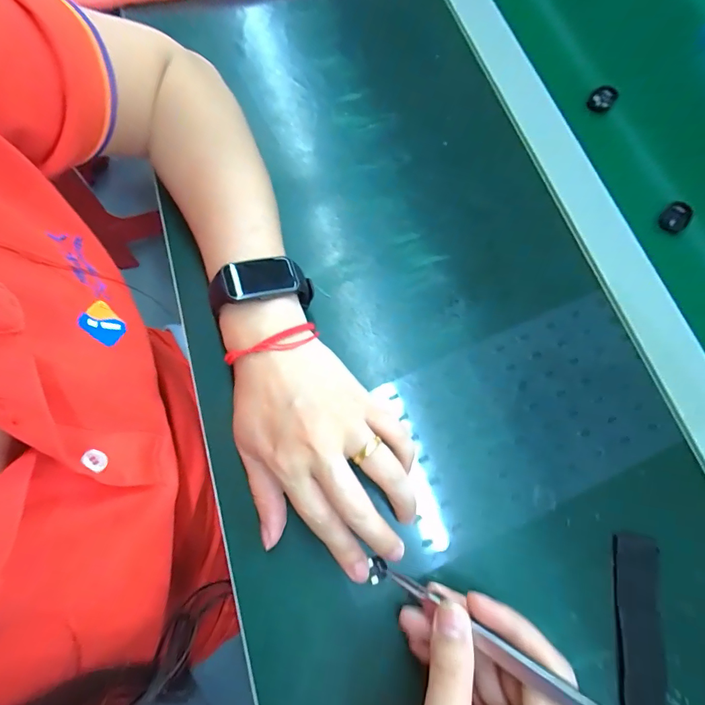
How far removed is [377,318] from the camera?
1.000ft

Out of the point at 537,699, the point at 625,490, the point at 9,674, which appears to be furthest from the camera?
the point at 625,490

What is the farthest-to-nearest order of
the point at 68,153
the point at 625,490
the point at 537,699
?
1. the point at 625,490
2. the point at 68,153
3. the point at 537,699

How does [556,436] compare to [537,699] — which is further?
[556,436]

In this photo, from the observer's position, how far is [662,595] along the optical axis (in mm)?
237

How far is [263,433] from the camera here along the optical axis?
0.738ft

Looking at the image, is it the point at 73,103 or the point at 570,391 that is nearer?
the point at 73,103

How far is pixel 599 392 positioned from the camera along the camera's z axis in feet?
0.909

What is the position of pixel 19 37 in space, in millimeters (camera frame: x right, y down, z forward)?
(-162, -153, 197)

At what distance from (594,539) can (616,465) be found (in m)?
0.050

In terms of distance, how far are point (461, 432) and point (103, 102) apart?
11.38 inches

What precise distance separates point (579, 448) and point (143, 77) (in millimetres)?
377

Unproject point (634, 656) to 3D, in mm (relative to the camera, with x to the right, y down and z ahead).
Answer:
(158, 170, 227)

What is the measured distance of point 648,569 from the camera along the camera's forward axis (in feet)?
0.794

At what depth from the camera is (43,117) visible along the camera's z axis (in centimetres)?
21.1

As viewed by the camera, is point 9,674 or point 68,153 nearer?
point 9,674

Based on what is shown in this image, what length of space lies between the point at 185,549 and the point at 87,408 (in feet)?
0.464

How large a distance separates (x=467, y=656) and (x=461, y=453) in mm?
110

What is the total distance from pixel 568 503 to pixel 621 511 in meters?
0.032

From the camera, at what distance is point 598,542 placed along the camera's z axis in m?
0.247

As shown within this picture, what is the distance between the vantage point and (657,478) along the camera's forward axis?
10.09 inches

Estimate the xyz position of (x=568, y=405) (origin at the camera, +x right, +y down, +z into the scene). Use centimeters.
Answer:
(14.7, 3.6, 27.5)

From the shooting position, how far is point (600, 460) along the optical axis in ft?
0.863
